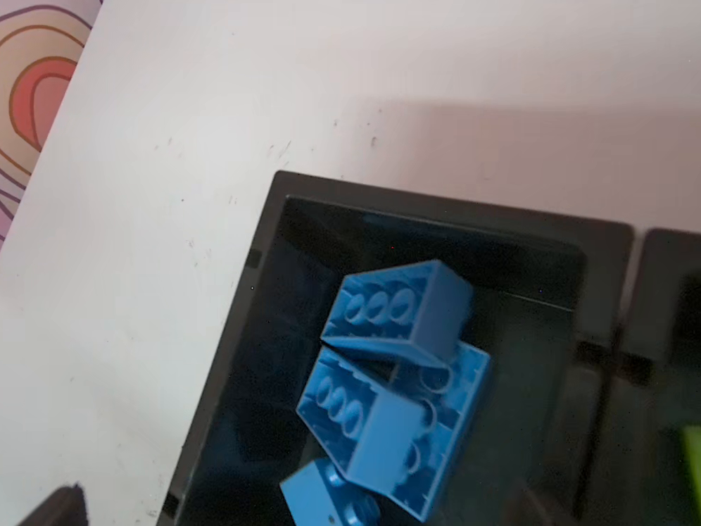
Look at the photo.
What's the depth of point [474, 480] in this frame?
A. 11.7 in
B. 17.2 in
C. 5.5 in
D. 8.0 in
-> D. 8.0 in
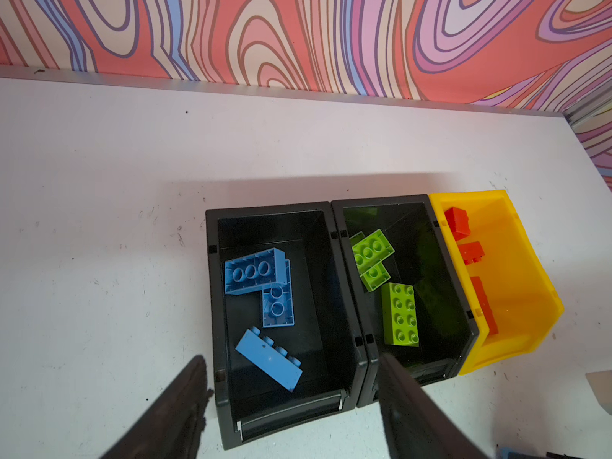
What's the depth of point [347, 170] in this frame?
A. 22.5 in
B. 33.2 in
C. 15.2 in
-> C. 15.2 in
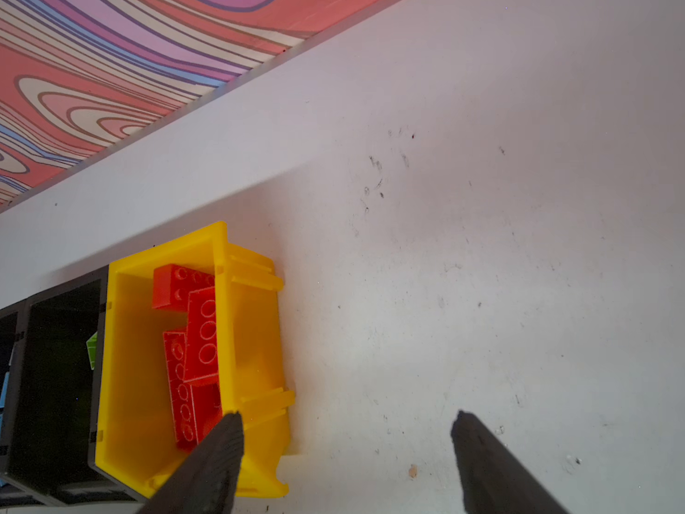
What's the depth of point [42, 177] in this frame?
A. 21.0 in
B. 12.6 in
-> A. 21.0 in
